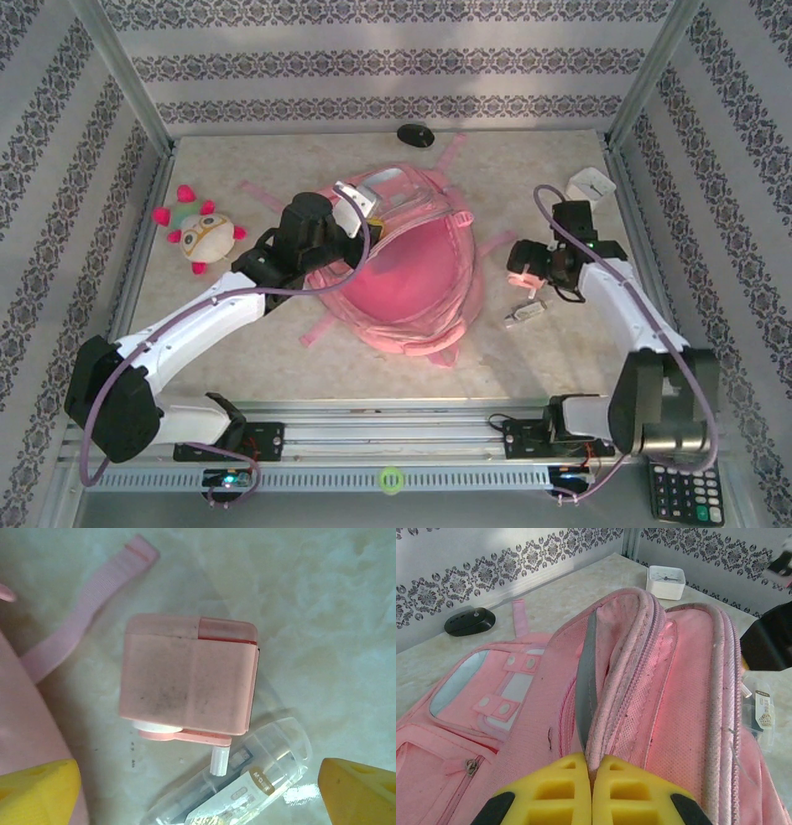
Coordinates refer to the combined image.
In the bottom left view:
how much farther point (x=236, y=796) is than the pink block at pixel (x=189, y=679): 3.4 cm
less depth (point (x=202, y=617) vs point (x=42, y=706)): point (x=202, y=617)
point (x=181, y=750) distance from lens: 18.9 cm
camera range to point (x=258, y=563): 17.8 cm
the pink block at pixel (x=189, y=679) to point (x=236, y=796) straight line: 9.1 cm
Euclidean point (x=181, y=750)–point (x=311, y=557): 17.2 cm
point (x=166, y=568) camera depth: 18.9 cm
